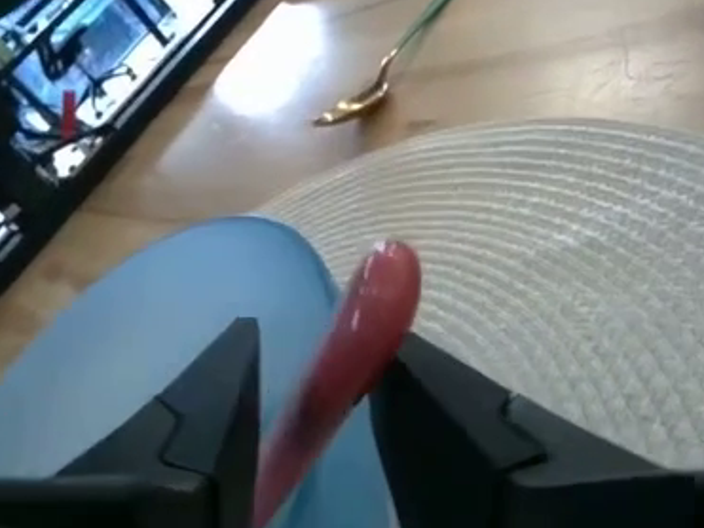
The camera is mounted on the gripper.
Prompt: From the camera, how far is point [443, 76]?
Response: 331 mm.

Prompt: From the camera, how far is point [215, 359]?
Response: 85 mm.

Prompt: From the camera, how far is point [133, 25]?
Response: 4204 mm.

